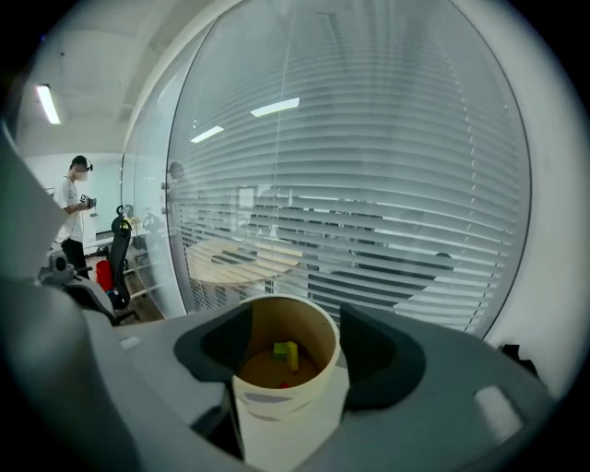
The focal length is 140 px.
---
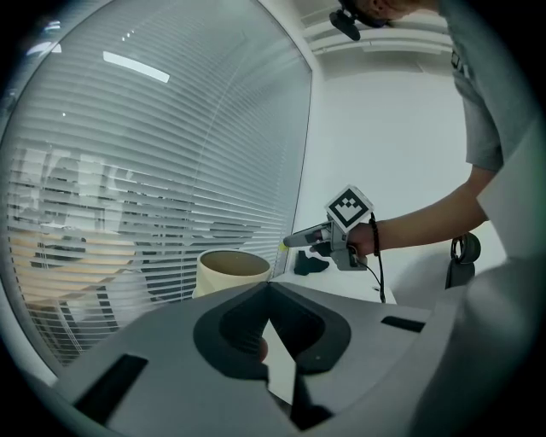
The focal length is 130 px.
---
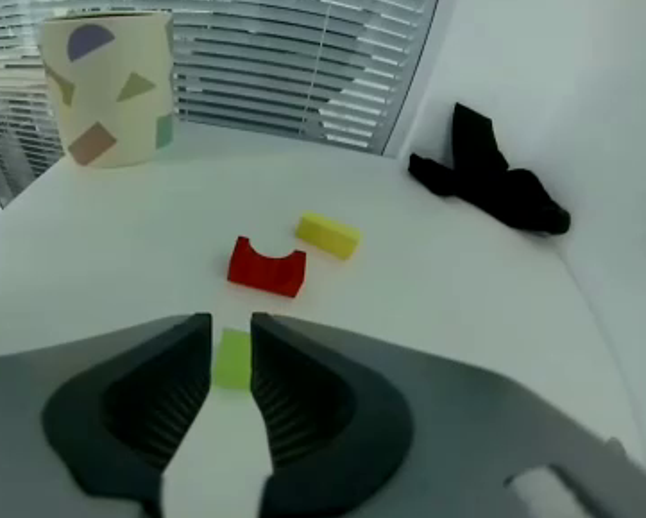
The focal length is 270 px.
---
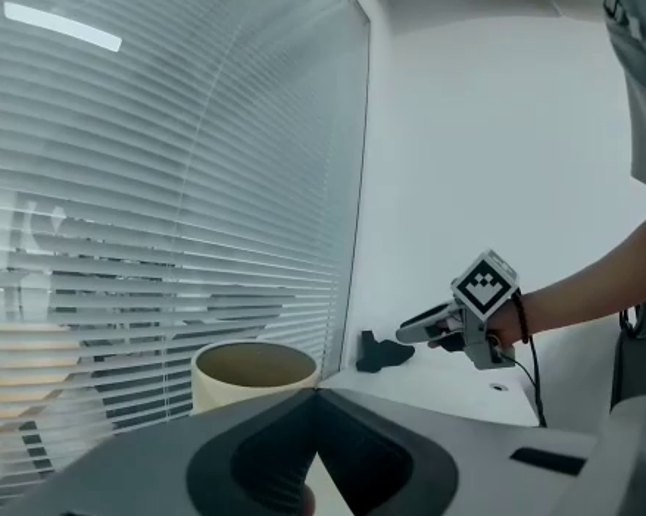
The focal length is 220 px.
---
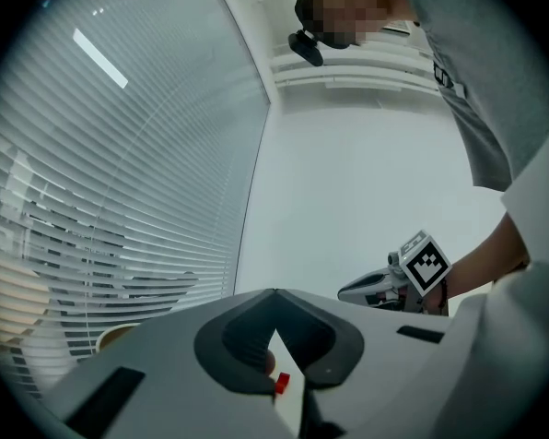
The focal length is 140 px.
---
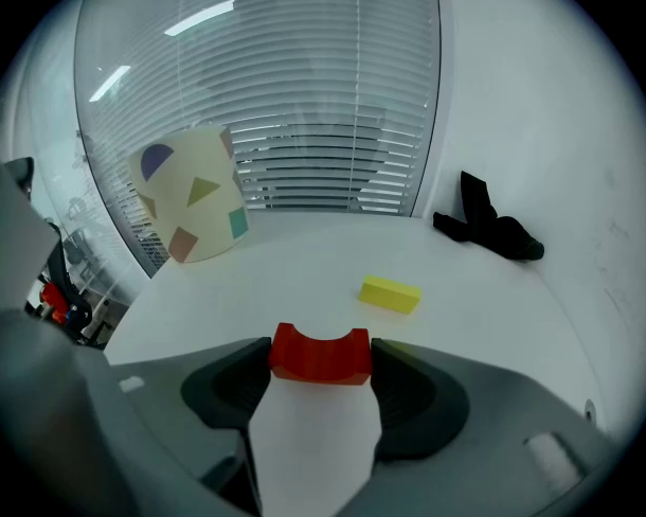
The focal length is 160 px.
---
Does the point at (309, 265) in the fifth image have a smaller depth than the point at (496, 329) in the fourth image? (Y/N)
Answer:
N
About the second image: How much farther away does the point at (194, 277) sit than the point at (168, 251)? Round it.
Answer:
Approx. 7 cm
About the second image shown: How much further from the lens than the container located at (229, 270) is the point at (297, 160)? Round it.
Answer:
Approx. 35 cm
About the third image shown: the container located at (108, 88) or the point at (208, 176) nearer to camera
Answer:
The container located at (108, 88)
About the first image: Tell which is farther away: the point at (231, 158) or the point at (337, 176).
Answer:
The point at (231, 158)
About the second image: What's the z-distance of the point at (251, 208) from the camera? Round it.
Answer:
Approx. 50 cm
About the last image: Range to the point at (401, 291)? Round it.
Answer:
Approx. 15 cm
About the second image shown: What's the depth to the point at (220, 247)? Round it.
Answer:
Approx. 41 cm
